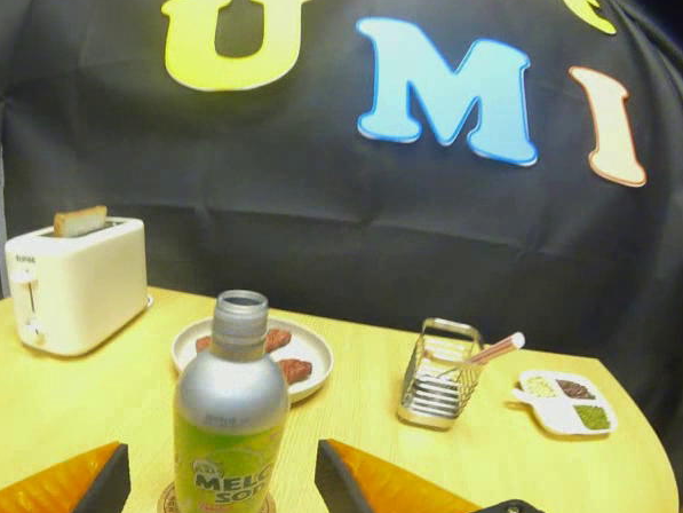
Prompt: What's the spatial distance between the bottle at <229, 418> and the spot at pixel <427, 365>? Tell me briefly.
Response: Somewhere around 29.7 cm.

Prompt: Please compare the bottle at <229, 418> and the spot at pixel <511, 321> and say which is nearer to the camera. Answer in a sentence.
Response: Pretty sure it's the bottle at <229, 418>.

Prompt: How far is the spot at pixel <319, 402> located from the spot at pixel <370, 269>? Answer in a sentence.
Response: It comes to 33.6 cm.

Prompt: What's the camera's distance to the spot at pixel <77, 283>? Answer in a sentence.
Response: Its depth is about 35.3 cm.

